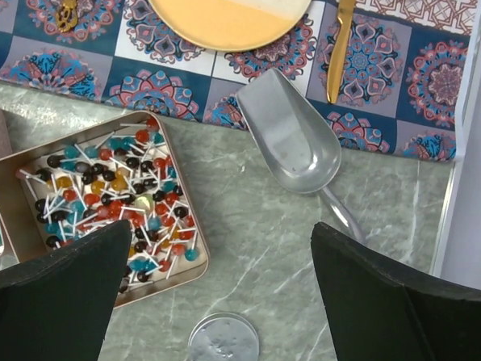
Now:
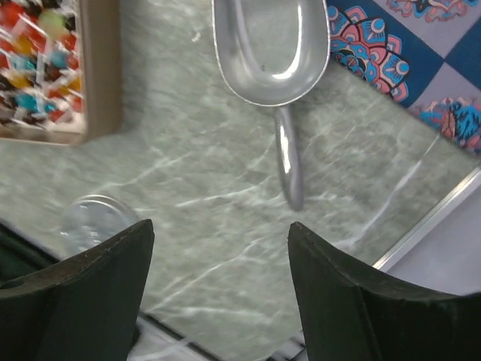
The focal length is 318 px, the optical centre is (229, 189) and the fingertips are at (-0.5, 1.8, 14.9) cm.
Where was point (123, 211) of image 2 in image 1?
[236, 317]
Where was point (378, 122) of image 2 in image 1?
[379, 169]
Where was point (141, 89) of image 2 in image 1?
[217, 218]
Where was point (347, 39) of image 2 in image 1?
[337, 131]
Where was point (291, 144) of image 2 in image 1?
[341, 206]
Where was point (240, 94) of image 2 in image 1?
[295, 190]
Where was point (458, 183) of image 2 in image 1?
[447, 183]
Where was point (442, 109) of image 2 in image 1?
[413, 145]
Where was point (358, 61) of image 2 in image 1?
[350, 140]
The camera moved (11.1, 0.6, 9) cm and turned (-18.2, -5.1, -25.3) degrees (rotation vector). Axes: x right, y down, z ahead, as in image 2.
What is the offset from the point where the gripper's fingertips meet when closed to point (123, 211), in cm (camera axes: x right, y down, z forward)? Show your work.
In image 1: (236, 317)
Lens distortion: small
Corrected for the turn = (236, 317) rotated by (18.2, 5.1, 25.3) degrees = (232, 210)
Disparity in x = 232 − 123 = 109 px
Pixels from centre = 232 − 229 = 3 px
Depth = (focal length × move right − pixels from centre × move ahead) / disparity = (318 × 11.1 − 3 × 9) / 109 = (3529.8 − 27) / 109 = 3502.8 / 109 = 32.1 cm
Right of the camera = (x − centre x) × depth / focal length = (123 − 229) × 32.1 / 318 = -10.7 cm
Down from the camera = (y − centre y) × depth / focal length = (211 − 189) × 32.1 / 318 = 2.2 cm
Offset = (right, down, depth) − fingertips = (-10.7, 2.2, 32.1) − (-0.5, 1.8, 14.9) = (-10.2, 0.4, 17.2) cm
Between the fingers? no
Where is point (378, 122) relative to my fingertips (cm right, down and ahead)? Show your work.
In image 1: (379, 169)
Lens distortion: small
Corrected for the turn = (379, 169) rotated by (18.2, 5.1, 25.3) degrees = (438, 143)
Disparity in x = 438 − 378 = 60 px
Pixels from centre = 438 − 229 = 209 px
Depth = (focal length × move right − pixels from centre × move ahead) / disparity = (318 × 11.1 − 209 × 9) / 60 = (3529.8 − 1881) / 60 = 1648.8 / 60 = 27.5 cm
Right of the camera = (x − centre x) × depth / focal length = (378 − 229) × 27.5 / 318 = 12.9 cm
Down from the camera = (y − centre y) × depth / focal length = (122 − 189) × 27.5 / 318 = -5.8 cm
Offset = (right, down, depth) − fingertips = (12.9, -5.8, 27.5) − (-0.5, 1.8, 14.9) = (13.4, -7.6, 12.6) cm
Between the fingers? no
